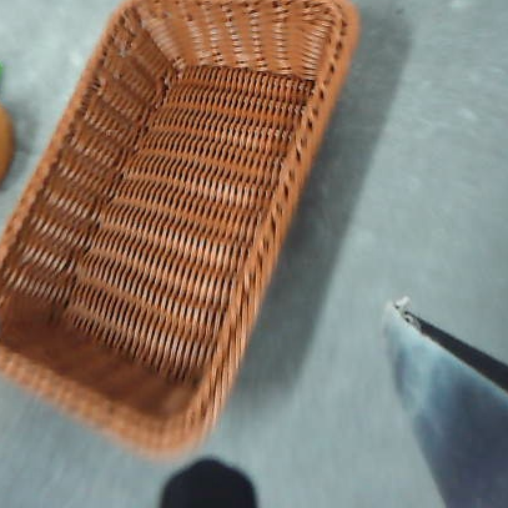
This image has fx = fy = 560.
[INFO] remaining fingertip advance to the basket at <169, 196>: 26 cm
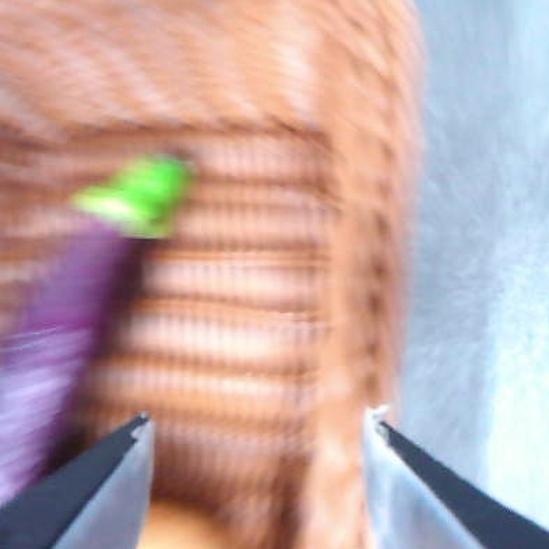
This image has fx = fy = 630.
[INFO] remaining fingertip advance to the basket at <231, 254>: 11 cm
